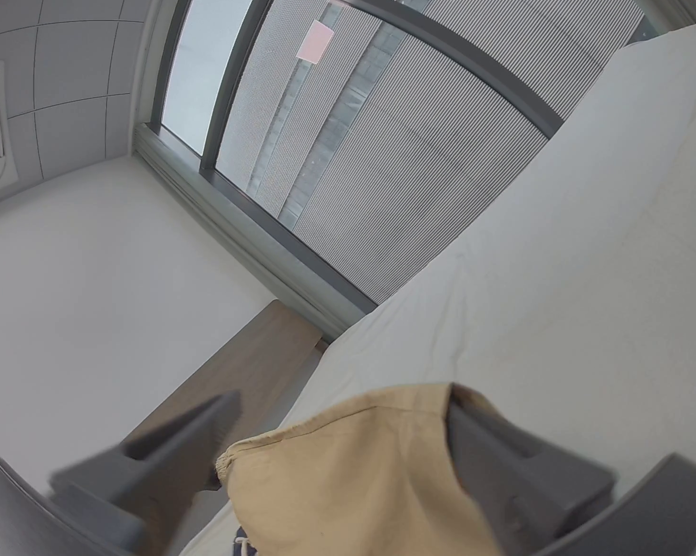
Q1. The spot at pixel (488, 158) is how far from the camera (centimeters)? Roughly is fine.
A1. That's 101 cm.

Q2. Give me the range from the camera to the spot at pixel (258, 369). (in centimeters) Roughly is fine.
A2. The depth is 122 cm.

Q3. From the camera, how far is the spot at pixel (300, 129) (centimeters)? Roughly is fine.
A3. I'd say 130 cm.

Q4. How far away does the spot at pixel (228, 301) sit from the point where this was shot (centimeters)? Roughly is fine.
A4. I'd estimate 145 cm.

